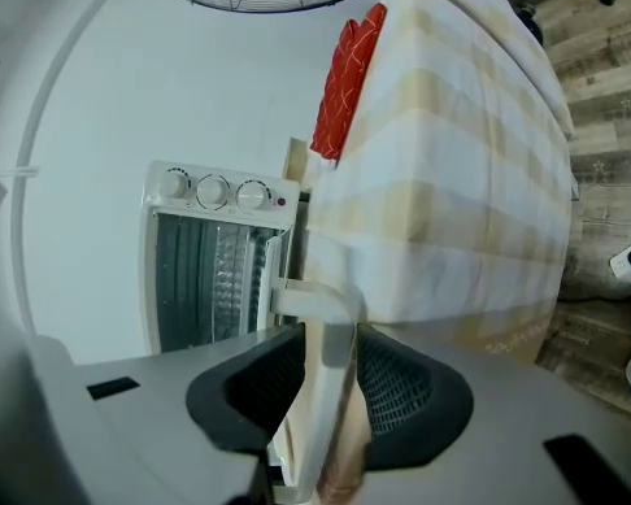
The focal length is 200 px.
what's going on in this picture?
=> a gripper is reaching toward a small white toaster oven, next to a table covered with a checked cloth that has a red quilted mitt on it.
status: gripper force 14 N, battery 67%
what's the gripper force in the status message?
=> the gripper force is 14 N.
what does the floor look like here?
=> wood-look planks
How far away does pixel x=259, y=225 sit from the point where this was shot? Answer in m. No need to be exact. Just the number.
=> 0.30
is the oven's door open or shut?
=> the door looks open.
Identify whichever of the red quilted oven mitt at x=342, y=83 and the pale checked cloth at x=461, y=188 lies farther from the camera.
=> red quilted oven mitt
